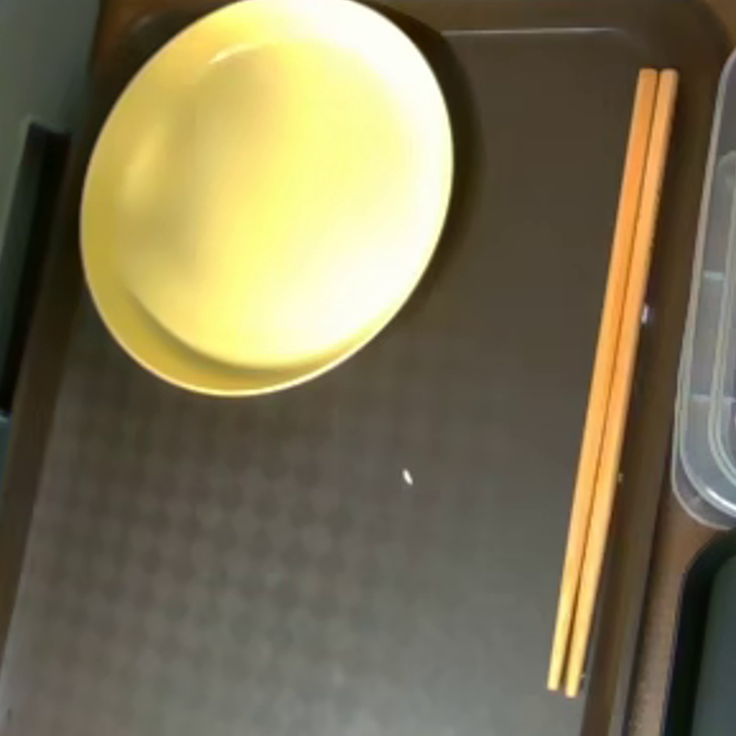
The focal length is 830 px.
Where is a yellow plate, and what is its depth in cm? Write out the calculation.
Position in the image: (266, 197)
Edge pixels: (174, 380), (360, 6)
Span in the image = sqrt((360 - 174)**2 + (380 - 6)**2) = 418 px
Physical span ~ 18.3 cm
Depth = focal length * physical span / span in the image = 830 * 18.3 / 418 = 36.3 cm
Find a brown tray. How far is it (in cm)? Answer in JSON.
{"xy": [261, 632], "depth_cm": 35.0}
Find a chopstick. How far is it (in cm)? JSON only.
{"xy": [650, 174], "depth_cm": 31.4}
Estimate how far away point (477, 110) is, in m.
0.35
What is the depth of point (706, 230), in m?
0.30
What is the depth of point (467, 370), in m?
0.33
